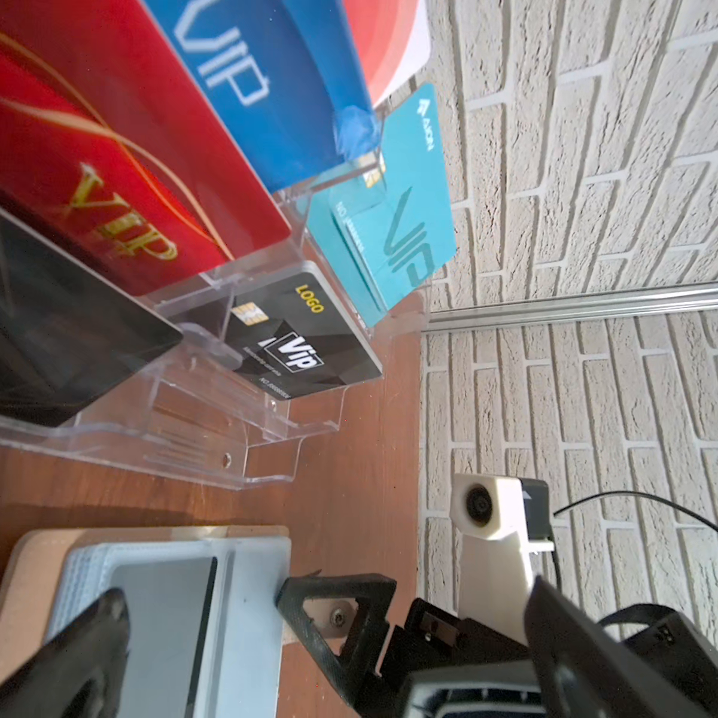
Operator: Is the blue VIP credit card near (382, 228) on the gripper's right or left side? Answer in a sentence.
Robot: Relative to the gripper, the blue VIP credit card near (382, 228) is on the right.
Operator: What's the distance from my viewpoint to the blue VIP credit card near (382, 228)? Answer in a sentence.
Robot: Seen from the camera, the blue VIP credit card near (382, 228) lies at a depth of 6.2 inches.
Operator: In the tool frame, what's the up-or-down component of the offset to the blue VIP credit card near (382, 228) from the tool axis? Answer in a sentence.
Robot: In the wrist view, the vertical jog that puts the tool tip in line with the blue VIP credit card near (382, 228) is 2.5 inches up.
